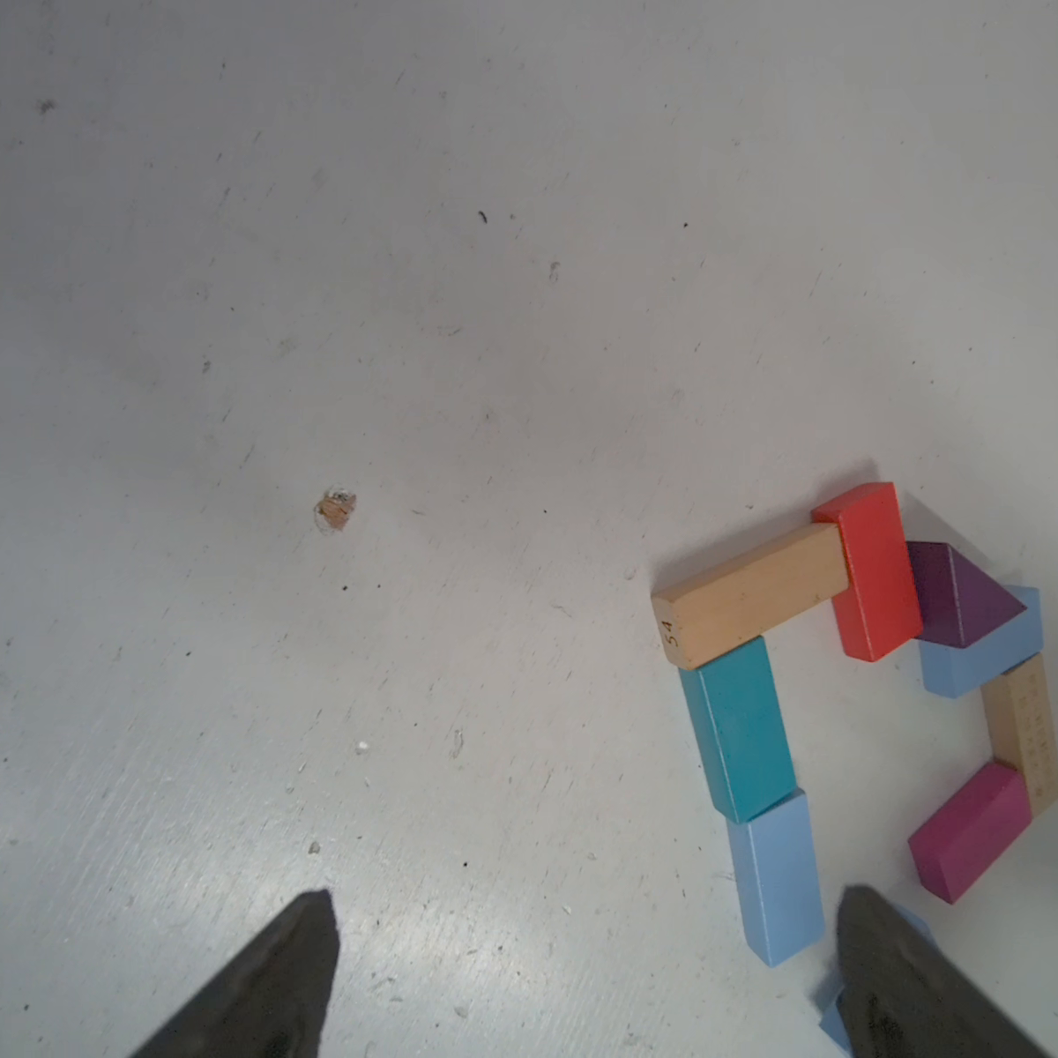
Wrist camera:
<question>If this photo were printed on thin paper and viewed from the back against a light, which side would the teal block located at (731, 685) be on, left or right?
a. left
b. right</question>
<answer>a</answer>
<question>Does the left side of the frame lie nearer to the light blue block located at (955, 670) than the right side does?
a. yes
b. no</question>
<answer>b</answer>
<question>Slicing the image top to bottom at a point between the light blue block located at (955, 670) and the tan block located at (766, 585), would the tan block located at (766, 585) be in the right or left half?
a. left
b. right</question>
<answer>a</answer>
